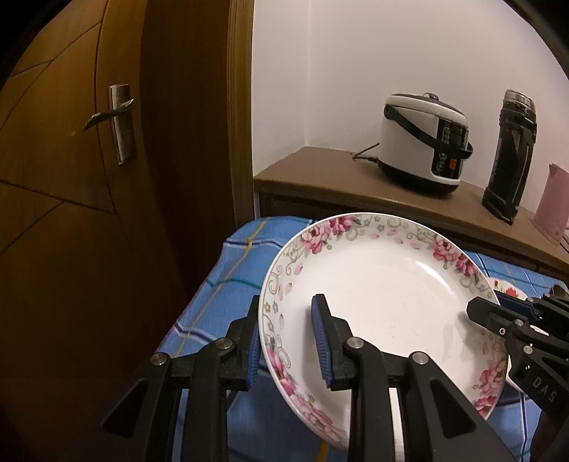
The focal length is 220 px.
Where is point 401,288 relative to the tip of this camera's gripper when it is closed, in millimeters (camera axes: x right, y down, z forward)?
(87, -1, 16)

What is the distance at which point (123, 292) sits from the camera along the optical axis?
0.357 metres

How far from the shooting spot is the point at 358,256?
0.531 feet

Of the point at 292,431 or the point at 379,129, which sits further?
the point at 379,129

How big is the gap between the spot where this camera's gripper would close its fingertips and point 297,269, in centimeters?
2.2

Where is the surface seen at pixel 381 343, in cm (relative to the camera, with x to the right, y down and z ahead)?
(6.0, 6.2, 11.8)

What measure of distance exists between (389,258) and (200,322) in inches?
7.38

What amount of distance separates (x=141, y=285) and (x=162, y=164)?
26.9 cm

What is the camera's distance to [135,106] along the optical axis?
0.277 meters

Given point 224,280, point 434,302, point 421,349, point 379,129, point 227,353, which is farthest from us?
point 379,129

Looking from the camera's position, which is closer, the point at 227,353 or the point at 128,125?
the point at 227,353

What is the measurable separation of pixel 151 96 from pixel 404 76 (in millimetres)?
706

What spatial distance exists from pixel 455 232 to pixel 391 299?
1.022 ft

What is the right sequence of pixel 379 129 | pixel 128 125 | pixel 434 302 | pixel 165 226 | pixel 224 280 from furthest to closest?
pixel 379 129 → pixel 165 226 → pixel 128 125 → pixel 224 280 → pixel 434 302

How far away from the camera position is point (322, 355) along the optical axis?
3.23 inches

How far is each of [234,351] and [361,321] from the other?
86 millimetres

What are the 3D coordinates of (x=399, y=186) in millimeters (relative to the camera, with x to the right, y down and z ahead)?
(238, -122, 406)

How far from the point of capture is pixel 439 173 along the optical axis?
339mm

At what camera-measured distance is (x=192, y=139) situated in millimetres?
305

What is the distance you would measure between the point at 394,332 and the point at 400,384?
0.214 feet

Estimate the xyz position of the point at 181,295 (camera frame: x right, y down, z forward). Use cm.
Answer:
(-29.9, 14.4, 55.9)

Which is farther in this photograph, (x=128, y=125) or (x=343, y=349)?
(x=128, y=125)

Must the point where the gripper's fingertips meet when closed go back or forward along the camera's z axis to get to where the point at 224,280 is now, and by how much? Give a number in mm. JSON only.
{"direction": "forward", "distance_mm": 125}

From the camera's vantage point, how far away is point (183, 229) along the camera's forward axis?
430 mm

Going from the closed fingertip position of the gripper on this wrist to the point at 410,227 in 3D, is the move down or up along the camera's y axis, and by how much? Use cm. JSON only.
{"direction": "up", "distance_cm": 5.0}

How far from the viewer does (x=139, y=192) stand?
364 millimetres

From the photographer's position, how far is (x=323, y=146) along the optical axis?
69.9 cm
